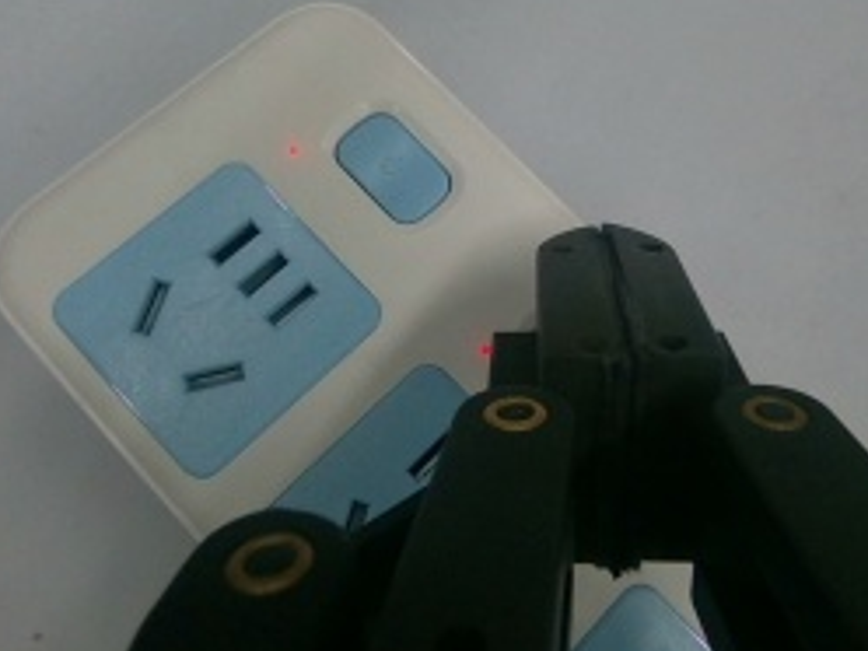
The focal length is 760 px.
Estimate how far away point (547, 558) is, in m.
0.052
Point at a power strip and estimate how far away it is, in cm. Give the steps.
Location: (264, 274)
Edge pixels: (112, 443), (477, 121)
Size in pixels = √((477 − 112)² + (443 − 121)²) = 487 px
Physical size ≈ 7.1 cm
Distance = focal length × physical size ÷ size in pixels = 760 × 7.1 ÷ 487 = 11.1 cm
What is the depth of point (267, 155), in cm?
11.6
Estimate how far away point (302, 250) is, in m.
0.113
